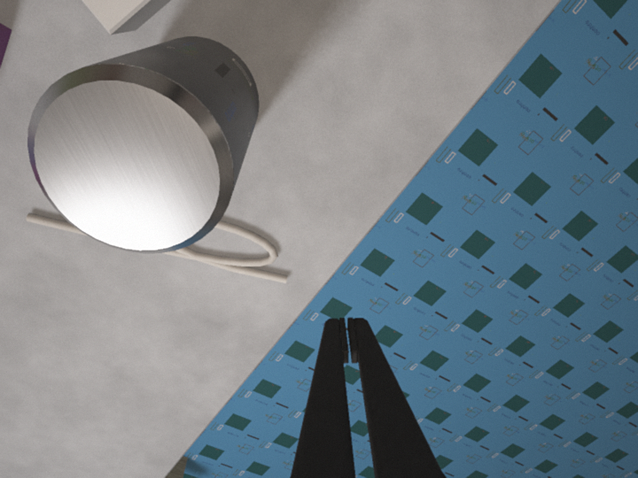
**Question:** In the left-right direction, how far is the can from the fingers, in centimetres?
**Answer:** 6.2 left

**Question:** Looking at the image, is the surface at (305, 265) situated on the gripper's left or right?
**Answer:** left

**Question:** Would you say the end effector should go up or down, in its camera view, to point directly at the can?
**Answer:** up

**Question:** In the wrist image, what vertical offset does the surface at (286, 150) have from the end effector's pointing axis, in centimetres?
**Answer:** 1.1 up

